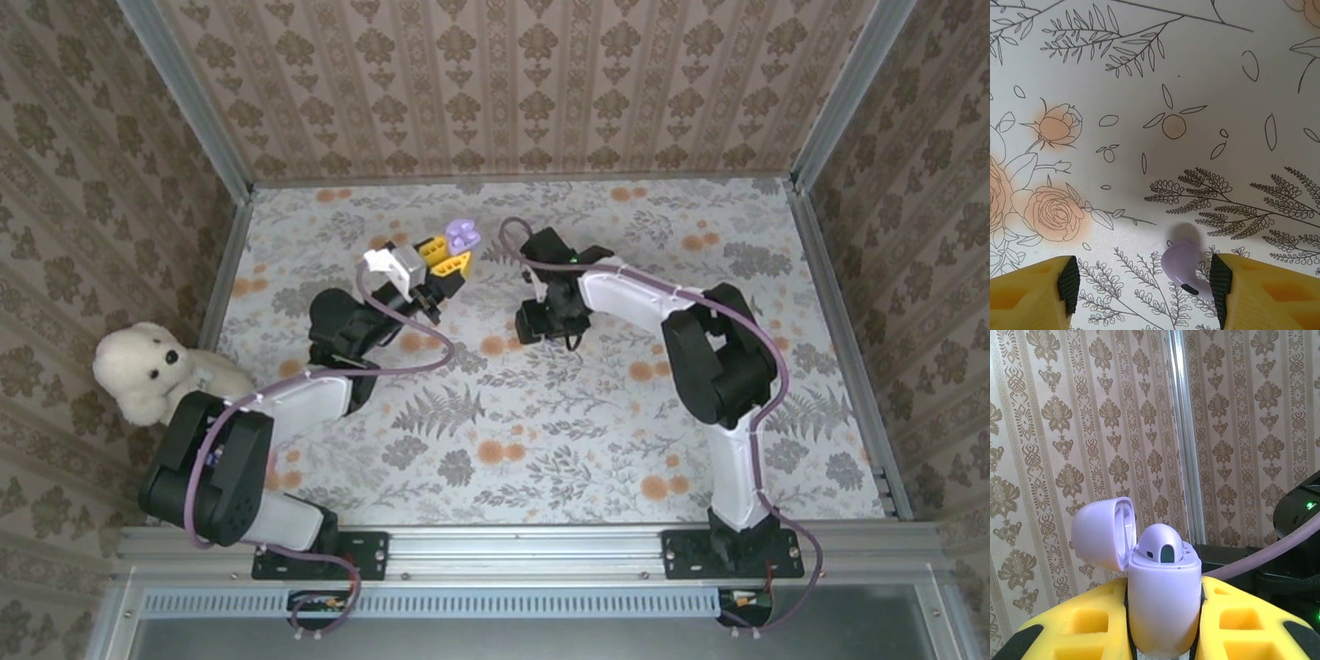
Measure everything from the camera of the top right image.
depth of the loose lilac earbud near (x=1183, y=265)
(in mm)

107 millimeters

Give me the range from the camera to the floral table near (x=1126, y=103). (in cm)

10.3 centimeters

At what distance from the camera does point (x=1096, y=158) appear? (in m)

0.109 meters

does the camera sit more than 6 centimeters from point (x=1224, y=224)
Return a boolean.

true

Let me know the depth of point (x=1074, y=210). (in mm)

116 millimeters

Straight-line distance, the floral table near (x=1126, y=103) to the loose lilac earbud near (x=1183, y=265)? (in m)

0.067 meters

